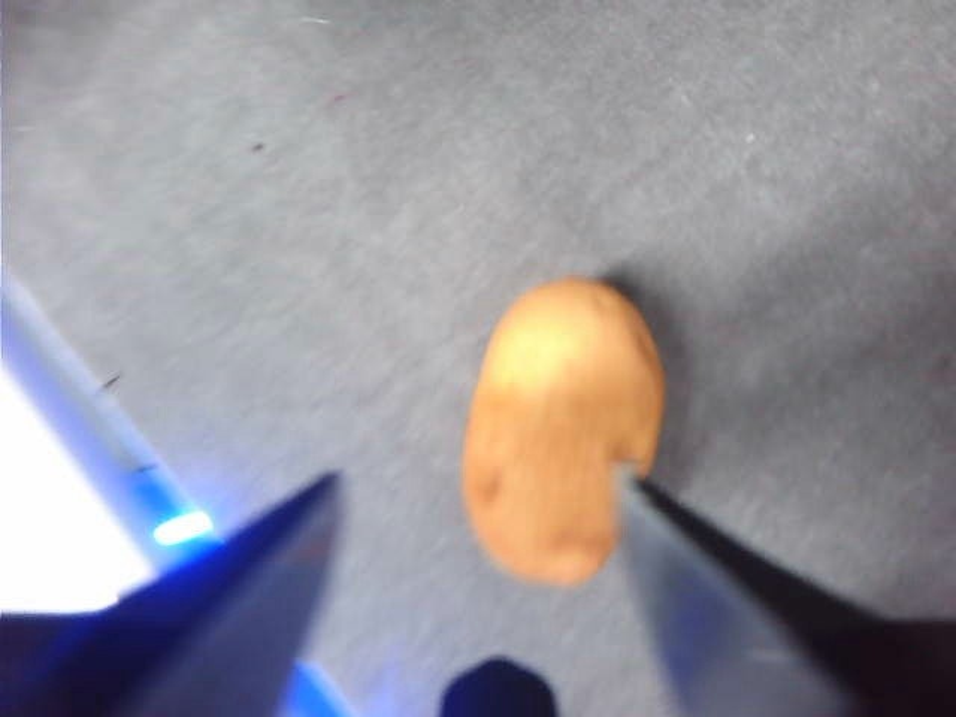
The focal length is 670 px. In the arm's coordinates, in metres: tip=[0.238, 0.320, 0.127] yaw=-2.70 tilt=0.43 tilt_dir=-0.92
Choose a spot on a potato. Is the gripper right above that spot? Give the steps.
Potato: at (565, 426)
Going straight down, the gripper lands at: (508, 455)
Gap right in the picture ≈ 0.016 m
Gap up in the picture ≈ 0.009 m
Picture right, in the arm's axes = (cos(yaw), sin(yaw)) = (cos(-2.70), sin(-2.70)) = (-0.904, -0.427)
Picture up, in the arm's axes = (-sin(yaw), cos(yaw)) = (0.427, -0.904)
Move = gap right × picture right + gap up × picture up = 0.016 × (-0.904, -0.427) + 0.009 × (0.427, -0.904) = (-0.011, -0.015) m
Target = tip + move = (0.238, 0.320) + (-0.011, -0.015) = (0.227, 0.305) m
Length of the move = √((-0.011)² + (-0.015)²) = 0.019 m
Lined up (within 0.02 m)? 0.019 < 0.02, so yes
